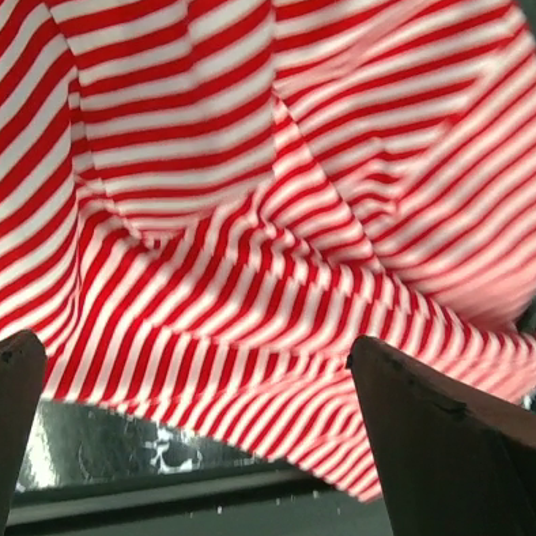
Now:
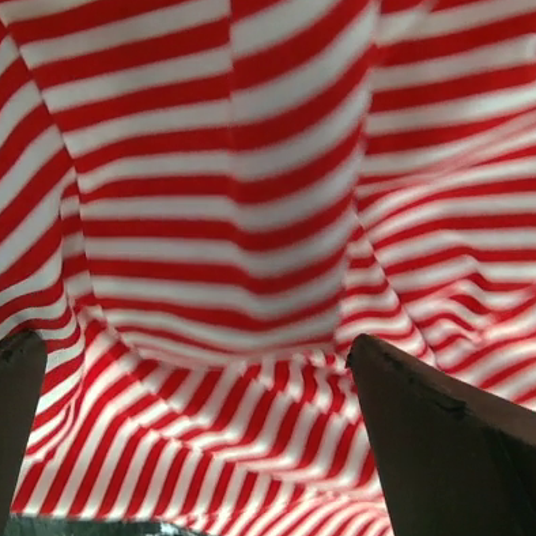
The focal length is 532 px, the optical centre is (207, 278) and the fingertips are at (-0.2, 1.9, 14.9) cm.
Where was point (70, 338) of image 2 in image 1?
[73, 221]
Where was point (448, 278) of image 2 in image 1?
[362, 158]
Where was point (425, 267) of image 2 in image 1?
[343, 149]
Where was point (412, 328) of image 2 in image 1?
[340, 200]
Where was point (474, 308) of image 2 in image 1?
[385, 180]
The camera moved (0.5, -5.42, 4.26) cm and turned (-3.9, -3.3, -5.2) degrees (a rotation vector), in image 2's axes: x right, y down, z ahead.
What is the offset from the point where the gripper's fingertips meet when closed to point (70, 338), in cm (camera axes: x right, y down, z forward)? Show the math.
Same point in image 1: (73, 221)
Lens distortion: small
Corrected for the turn = (73, 221) rotated by (3.9, 3.3, 5.2) degrees = (111, 174)
Shift in y = 174 − 338 = -164 px
Pixels from centre = 174 − 278 = -104 px
Depth = (focal length × move down − pixels from centre × move ahead) ÷ shift = (532 × (-5.42) − (-104) × 4.26) ÷ (-164) = (-2883.44 − (-443.04)) ÷ (-164) = -2440.4 ÷ (-164) = 14.9 cm
Right of the camera = (x − centre x) × depth ÷ focal length = (70 − 207) × 14.9 ÷ 532 = -3.8 cm
Down from the camera = (y − centre y) × depth ÷ focal length = (338 − 278) × 14.9 ÷ 532 = 1.7 cm
From the fingertips = (right, down, depth) − fingertips = (-3.8, 1.7, 14.9) − (-0.2, 1.9, 14.9) = (-3.6, -0.2, 0.0) cm
Between the fingers? maybe
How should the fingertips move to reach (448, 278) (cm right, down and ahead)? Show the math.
Same point in image 1: (362, 158)
Lens distortion: small
Corrected for the turn = (362, 158) rotated by (3.9, 3.3, 5.2) degrees = (411, 133)
Shift in y = 133 − 278 = -145 px
Pixels from centre = 133 − 278 = -145 px
Depth = (focal length × move down − pixels from centre × move ahead) ÷ shift = (532 × (-5.42) − (-145) × 4.26) ÷ (-145) = (-2883.44 − (-617.7)) ÷ (-145) = -2265.74 ÷ (-145) = 15.6 cm
Right of the camera = (x − centre x) × depth ÷ focal length = (448 − 207) × 15.6 ÷ 532 = 7.1 cm
Down from the camera = (y − centre y) × depth ÷ focal length = (278 − 278) × 15.6 ÷ 532 = 0.0 cm
From the fingertips = (right, down, depth) − fingertips = (7.1, 0.0, 15.6) − (-0.2, 1.9, 14.9) = (7.3, -1.9, 0.7) cm
Between the fingers? no
